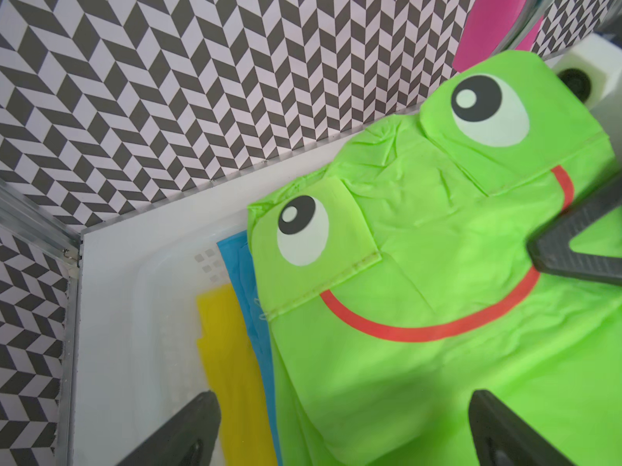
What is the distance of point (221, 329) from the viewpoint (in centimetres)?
30.4

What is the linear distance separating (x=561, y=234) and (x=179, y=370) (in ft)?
1.134

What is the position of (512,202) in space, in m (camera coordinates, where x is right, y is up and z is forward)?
(0.097, 0.014, 0.122)

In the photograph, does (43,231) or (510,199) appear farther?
(43,231)

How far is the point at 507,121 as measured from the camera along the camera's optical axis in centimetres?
13.8

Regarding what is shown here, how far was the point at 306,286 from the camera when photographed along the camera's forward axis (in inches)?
5.50

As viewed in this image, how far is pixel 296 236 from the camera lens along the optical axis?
156mm

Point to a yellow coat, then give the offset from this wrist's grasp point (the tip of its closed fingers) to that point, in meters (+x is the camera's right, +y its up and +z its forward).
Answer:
[226, 363], offset (-0.094, -0.079, 0.188)

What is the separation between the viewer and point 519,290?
0.365 feet

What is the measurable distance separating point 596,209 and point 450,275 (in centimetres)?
6.8

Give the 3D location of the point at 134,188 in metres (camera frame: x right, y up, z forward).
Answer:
(-0.270, 0.063, 0.414)

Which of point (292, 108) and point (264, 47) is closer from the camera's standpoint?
point (264, 47)

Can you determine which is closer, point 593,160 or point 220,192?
point 593,160

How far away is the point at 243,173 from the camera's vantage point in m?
0.464

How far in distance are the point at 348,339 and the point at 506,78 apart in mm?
160

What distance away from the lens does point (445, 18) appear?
1.371 ft

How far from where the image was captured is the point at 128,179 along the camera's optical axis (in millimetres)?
401

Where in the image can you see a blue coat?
[244,289]

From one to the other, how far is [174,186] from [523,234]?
17.94 inches
